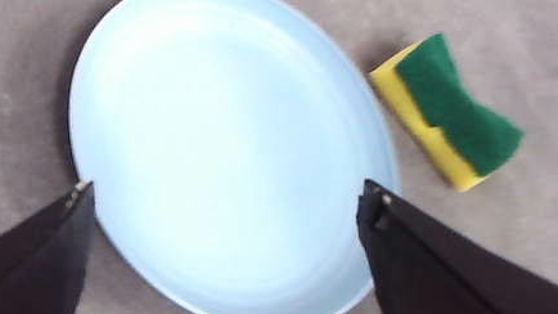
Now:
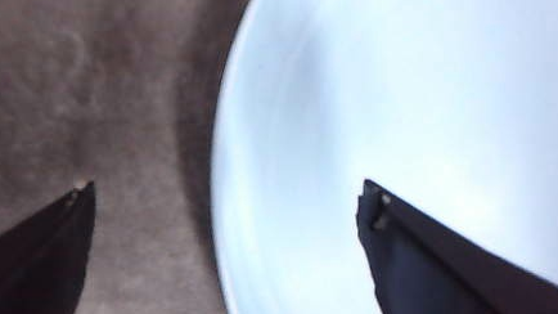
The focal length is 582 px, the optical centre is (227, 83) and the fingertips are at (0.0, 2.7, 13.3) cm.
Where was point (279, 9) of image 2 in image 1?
[97, 62]
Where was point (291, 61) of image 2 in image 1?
[107, 90]
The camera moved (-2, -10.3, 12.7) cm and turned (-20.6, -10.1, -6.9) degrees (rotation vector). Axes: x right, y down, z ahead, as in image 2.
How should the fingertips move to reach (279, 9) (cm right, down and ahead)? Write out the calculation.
Match in image 1: (97, 62)
Lens distortion: small
Corrected for the turn = (97, 62) rotated by (20.6, 10.1, 6.9) degrees = (213, -168)
Disparity in y = -168 - 9 = -177 px
Pixels from centre = -168 - 83 = -251 px
Depth = (focal length · move down - pixels from centre · move ahead) / disparity = (582 · (-10.3) - (-251) · 12.7) / (-177) = (-5994.6 - (-3187.7)) / (-177) = -2806.9 / (-177) = 15.9 cm
Right of the camera = (x - centre x) · depth / focal length = (279 - 227) · 15.9 / 582 = 1.4 cm
Down from the camera = (y - centre y) · depth / focal length = (9 - 83) · 15.9 / 582 = -2.0 cm
From the fingertips = (right, down, depth) - fingertips = (1.4, -2.0, 15.9) - (0.0, 2.7, 13.3) = (1.4, -4.7, 2.6) cm
Between the fingers? no
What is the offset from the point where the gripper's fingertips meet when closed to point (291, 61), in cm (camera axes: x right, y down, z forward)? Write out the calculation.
Match in image 1: (107, 90)
Lens distortion: small
Corrected for the turn = (107, 90) rotated by (20.6, 10.1, 6.9) degrees = (221, -135)
Disparity in y = -135 - 61 = -196 px
Pixels from centre = -135 - 83 = -218 px
Depth = (focal length · move down - pixels from centre · move ahead) / disparity = (582 · (-10.3) - (-218) · 12.7) / (-196) = (-5994.6 - (-2768.6)) / (-196) = -3226 / (-196) = 16.5 cm
Right of the camera = (x - centre x) · depth / focal length = (291 - 227) · 16.5 / 582 = 1.8 cm
Down from the camera = (y - centre y) · depth / focal length = (61 - 83) · 16.5 / 582 = -0.6 cm
From the fingertips = (right, down, depth) - fingertips = (1.8, -0.6, 16.5) - (0.0, 2.7, 13.3) = (1.8, -3.3, 3.2) cm
Between the fingers? no
